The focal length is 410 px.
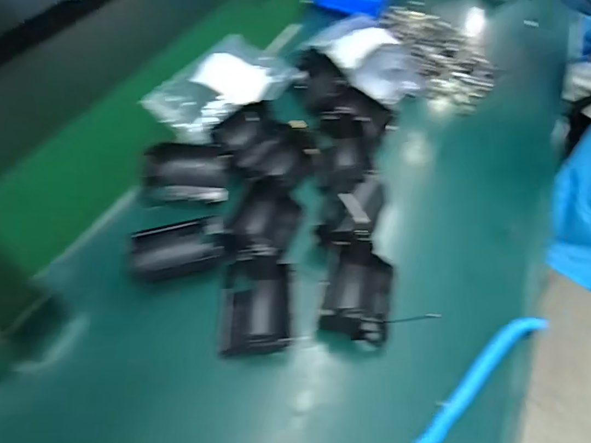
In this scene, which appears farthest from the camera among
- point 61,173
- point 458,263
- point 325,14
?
point 325,14

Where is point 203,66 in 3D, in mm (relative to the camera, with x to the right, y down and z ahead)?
(-100, -168, 449)

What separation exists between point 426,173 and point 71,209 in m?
0.415

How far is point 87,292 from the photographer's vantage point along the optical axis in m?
0.301

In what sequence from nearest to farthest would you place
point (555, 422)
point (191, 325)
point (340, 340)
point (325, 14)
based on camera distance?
point (340, 340) → point (191, 325) → point (325, 14) → point (555, 422)

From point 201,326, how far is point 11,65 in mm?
375

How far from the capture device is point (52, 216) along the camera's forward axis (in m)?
0.462

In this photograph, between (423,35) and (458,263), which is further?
(423,35)

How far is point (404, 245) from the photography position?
0.450 meters

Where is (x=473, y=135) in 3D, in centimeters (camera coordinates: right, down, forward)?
(19.6, -9.4, 45.5)

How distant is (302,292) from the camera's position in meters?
0.318

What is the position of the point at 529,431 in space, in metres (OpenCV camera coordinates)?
(0.528, 0.475, 0.931)

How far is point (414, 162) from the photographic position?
463mm

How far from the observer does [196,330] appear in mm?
349

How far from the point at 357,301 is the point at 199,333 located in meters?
0.138

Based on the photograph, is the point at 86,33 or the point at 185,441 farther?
the point at 86,33

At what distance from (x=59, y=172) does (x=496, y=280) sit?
495 mm

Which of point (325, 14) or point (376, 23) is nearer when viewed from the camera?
point (376, 23)

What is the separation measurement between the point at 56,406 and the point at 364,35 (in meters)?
0.470

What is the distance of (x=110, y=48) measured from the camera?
576 mm

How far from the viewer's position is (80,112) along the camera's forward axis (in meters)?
0.520

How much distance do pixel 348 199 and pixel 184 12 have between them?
494mm

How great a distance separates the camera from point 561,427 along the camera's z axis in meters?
0.950
